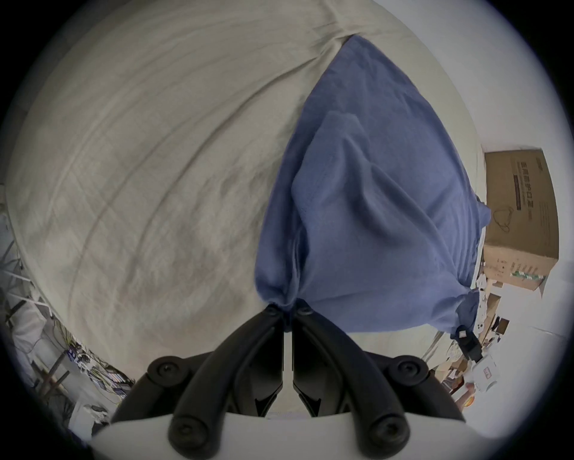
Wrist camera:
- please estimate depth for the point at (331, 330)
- ~2.7 in
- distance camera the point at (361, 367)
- ~1.8 in
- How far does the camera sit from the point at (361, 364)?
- ~1.8 in
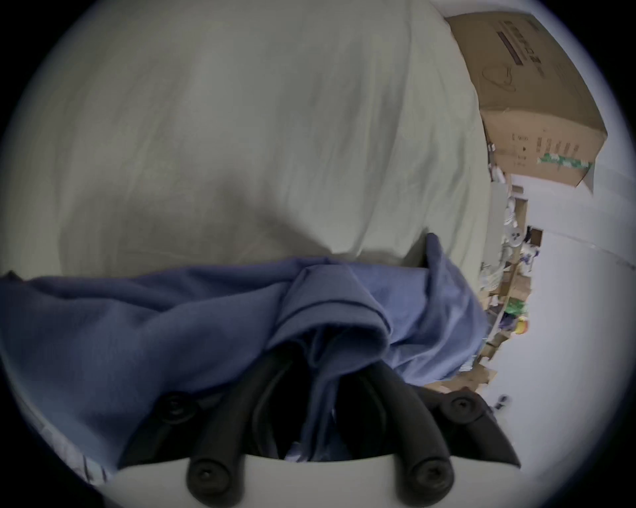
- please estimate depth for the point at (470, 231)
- ~11.1 in
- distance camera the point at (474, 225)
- ~11.6 in
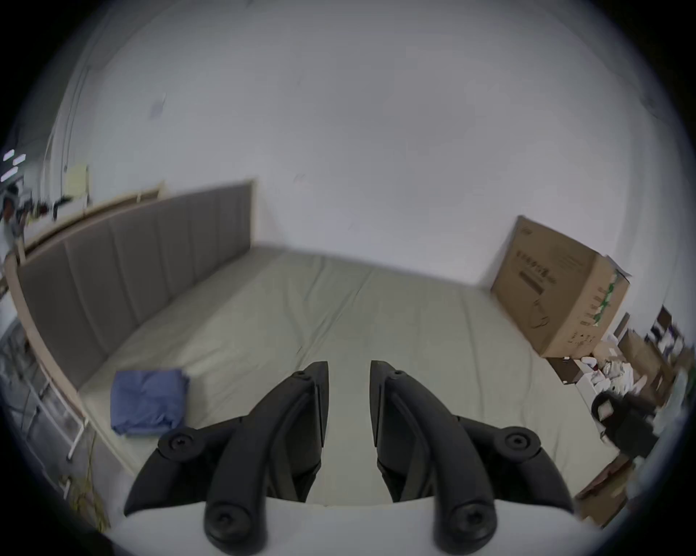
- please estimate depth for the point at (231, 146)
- ~36.3 in
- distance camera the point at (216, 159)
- ~37.6 in
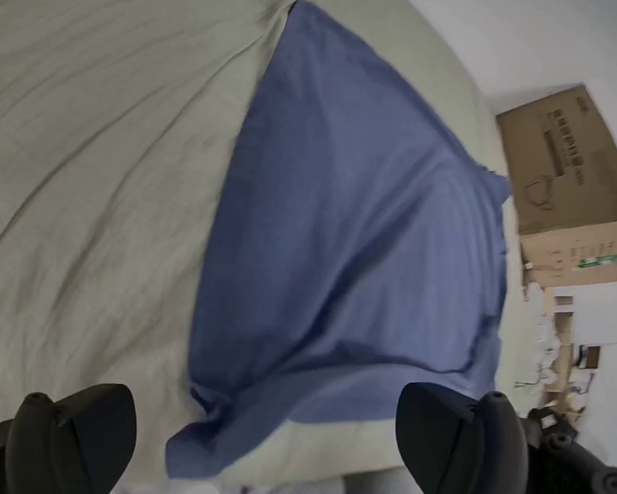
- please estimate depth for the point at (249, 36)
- ~8.6 in
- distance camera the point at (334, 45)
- ~11.3 in
